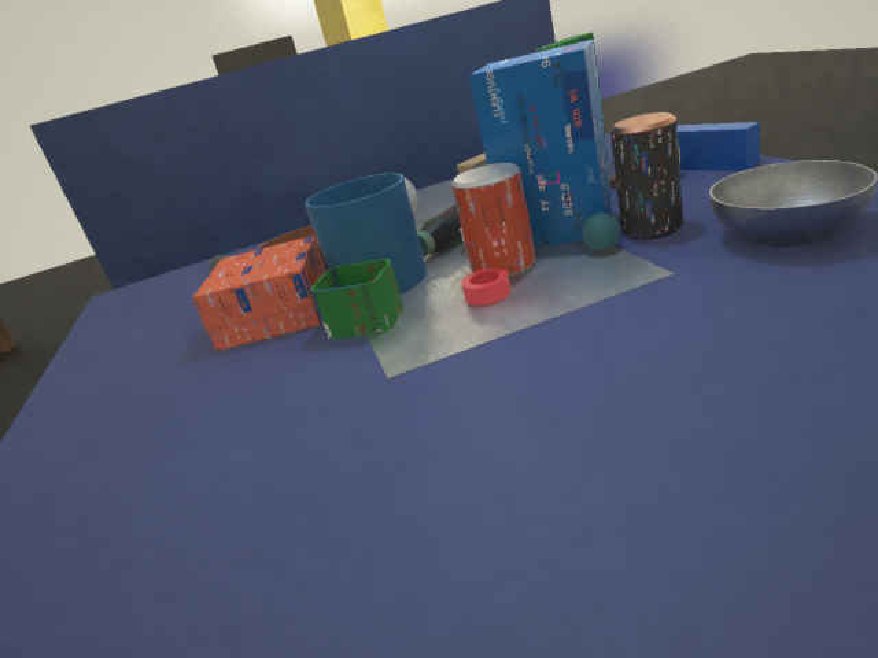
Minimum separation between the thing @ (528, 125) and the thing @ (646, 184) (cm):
1.5 cm
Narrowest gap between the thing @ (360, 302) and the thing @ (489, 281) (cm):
6.8 cm
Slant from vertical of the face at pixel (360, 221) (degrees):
1°
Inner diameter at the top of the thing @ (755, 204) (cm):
13.4 cm
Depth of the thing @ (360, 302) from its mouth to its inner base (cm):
5.1 cm
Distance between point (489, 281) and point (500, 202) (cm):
8.4 cm
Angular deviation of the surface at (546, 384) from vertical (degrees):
90°
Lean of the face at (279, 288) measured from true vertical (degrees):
0°
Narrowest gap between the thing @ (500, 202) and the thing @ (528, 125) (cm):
1.6 cm
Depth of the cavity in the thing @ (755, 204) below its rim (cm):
4.7 cm
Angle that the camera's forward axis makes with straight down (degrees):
64°
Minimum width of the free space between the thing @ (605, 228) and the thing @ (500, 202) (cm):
5.4 cm
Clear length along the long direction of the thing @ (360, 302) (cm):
6.8 cm
